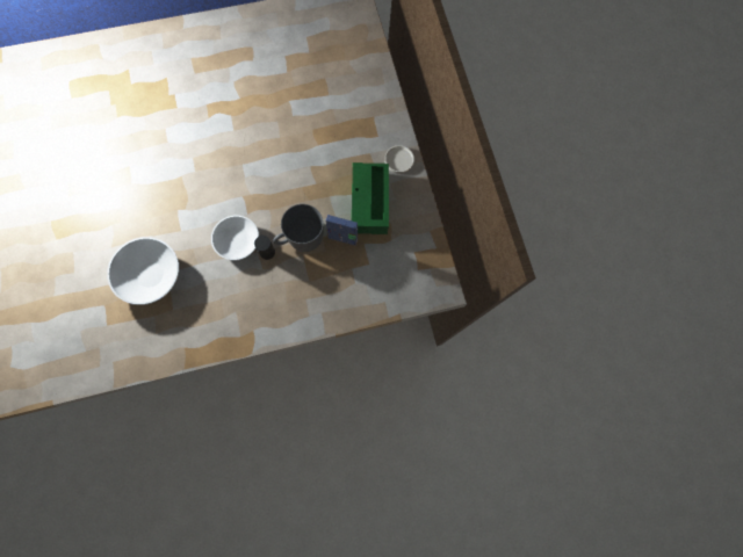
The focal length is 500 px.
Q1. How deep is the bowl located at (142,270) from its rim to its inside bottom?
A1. 1.7 inches

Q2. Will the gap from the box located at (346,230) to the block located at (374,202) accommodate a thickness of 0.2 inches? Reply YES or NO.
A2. YES

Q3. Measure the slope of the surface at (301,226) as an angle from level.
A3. 1 deg

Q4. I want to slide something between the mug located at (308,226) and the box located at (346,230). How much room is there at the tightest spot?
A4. 0.3 inches

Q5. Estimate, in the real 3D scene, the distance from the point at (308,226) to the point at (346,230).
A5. 5.3 inches

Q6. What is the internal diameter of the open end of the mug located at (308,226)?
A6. 3.7 inches

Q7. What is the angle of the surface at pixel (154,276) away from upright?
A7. 89 deg

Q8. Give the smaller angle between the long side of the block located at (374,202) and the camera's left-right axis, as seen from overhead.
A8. 89 deg

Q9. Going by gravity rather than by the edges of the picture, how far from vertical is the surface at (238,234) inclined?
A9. 89 deg

